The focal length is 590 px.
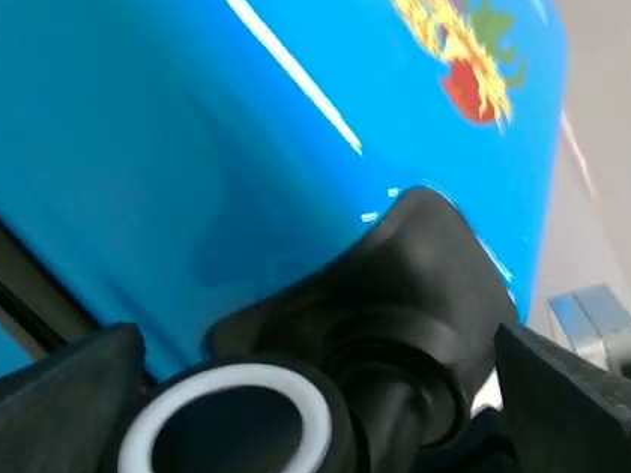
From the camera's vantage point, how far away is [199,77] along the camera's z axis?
13.8cm

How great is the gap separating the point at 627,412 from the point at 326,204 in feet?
0.268

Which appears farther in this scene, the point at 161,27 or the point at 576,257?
the point at 576,257

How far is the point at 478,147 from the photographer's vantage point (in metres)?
0.200

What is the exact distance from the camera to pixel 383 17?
185 mm

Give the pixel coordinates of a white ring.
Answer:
[235,451]

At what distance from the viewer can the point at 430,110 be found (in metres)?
0.185

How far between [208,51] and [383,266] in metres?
0.065

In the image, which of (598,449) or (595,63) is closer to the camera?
(598,449)

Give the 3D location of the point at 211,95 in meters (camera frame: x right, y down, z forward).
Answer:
(-0.024, -0.032, 0.139)

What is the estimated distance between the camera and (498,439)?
0.198 meters

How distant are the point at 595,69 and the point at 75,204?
0.707 m

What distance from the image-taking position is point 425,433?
0.459ft

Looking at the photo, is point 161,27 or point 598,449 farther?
point 161,27

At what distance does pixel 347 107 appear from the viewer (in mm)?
153

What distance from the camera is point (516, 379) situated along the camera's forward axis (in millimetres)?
126

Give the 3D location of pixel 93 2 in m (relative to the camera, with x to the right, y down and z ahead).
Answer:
(-0.050, -0.053, 0.138)

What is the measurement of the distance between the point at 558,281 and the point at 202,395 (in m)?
0.695
